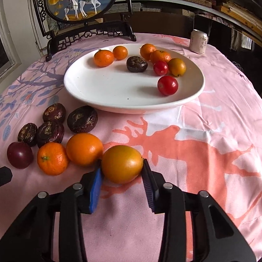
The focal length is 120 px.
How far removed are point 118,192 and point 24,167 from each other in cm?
12.8

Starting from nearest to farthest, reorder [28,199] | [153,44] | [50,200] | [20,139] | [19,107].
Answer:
[50,200] < [28,199] < [20,139] < [19,107] < [153,44]

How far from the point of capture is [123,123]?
0.159 m

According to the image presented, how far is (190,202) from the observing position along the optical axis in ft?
0.223

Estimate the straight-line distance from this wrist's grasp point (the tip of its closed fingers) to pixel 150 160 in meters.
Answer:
0.029

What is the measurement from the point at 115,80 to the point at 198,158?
18.1 centimetres

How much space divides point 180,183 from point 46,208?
0.120 metres

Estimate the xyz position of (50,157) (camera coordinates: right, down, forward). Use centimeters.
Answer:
(-8.2, 2.7, 10.5)

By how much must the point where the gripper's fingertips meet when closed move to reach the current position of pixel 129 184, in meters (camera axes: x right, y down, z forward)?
(0.005, 0.016, -0.012)

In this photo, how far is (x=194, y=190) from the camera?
0.349 feet

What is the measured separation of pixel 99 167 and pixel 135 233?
0.243ft

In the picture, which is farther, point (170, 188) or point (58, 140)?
point (58, 140)

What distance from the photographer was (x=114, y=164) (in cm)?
10.0

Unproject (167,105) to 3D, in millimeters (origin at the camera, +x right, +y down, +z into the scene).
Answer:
(39, -28, 127)

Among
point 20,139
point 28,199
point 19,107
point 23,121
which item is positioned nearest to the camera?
point 28,199

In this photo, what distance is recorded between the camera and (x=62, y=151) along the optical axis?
0.379 ft

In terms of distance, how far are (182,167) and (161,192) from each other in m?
0.058

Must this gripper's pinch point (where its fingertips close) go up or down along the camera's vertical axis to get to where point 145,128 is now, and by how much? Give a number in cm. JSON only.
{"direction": "up", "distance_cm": 4.0}

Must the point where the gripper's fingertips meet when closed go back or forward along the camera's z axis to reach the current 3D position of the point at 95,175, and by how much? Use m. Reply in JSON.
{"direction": "back", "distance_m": 0.037}

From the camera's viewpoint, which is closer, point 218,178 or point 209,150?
point 218,178

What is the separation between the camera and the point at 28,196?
9.8 cm

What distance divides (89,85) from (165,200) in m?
0.209

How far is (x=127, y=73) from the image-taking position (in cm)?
22.2

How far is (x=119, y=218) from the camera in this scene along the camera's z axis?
96mm

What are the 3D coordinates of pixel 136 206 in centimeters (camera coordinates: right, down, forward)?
(0.6, 7.2, 10.3)

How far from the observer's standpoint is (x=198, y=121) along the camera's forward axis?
15.7cm

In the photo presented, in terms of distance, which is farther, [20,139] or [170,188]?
[20,139]
